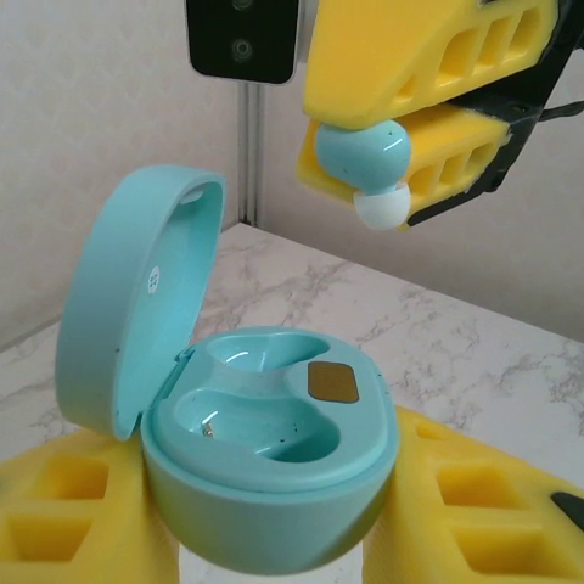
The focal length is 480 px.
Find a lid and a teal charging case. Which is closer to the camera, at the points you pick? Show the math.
Lid: at (140, 280), depth ≈ 5.4 cm
Teal charging case: at (267, 425), depth ≈ 7.5 cm
Compare the depths: 5.4 < 7.5
Answer: lid
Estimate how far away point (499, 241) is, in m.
0.705
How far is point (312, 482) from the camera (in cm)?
5.7
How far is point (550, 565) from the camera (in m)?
0.052
